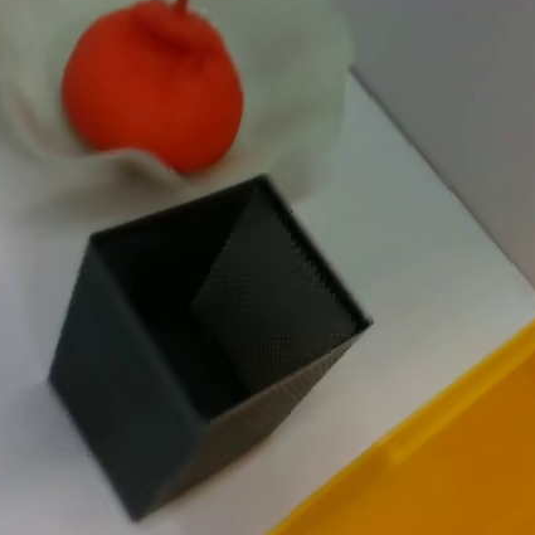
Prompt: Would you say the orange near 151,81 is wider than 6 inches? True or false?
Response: False

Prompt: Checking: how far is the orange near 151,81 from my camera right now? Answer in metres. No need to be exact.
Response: Approx. 0.37 metres

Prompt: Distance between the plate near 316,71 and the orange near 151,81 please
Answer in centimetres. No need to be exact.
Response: Approx. 12 centimetres

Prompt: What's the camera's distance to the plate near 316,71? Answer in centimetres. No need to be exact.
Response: Approx. 46 centimetres

